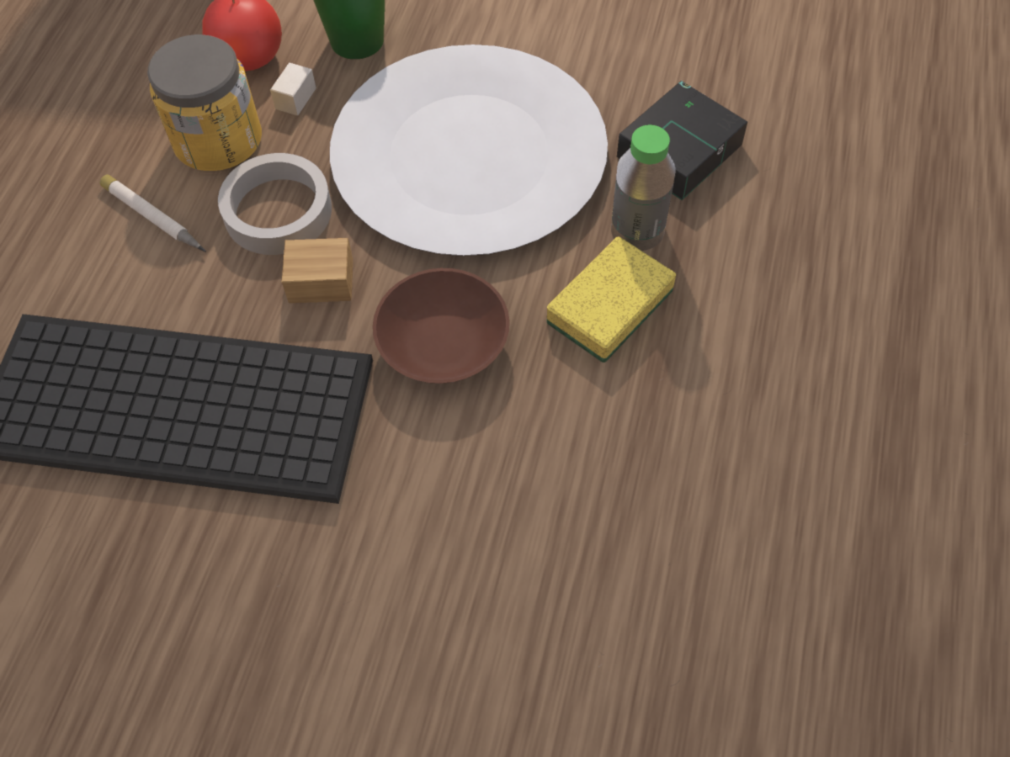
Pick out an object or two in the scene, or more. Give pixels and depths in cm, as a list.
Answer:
- bottle (643, 188): 88.7 cm

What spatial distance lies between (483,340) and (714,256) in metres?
0.220

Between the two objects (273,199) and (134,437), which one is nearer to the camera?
(134,437)

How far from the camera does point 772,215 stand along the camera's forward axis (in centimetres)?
97.4

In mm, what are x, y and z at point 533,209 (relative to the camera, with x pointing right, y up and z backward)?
(25, 151, -970)

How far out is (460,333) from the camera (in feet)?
2.991

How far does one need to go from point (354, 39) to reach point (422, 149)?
0.457ft

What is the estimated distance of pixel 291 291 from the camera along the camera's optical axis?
91.9 cm

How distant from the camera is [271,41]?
104.0 centimetres

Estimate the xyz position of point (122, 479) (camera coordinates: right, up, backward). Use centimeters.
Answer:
(-30.0, -7.9, -85.3)

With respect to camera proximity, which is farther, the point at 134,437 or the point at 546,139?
the point at 546,139

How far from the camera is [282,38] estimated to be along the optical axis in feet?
3.602

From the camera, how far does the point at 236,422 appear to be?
858 mm

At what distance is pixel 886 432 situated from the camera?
863mm

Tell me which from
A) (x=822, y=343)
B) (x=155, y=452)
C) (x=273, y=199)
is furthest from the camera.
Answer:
(x=273, y=199)

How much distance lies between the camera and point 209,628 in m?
0.792

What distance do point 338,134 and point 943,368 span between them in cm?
56.9

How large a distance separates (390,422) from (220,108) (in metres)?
0.320
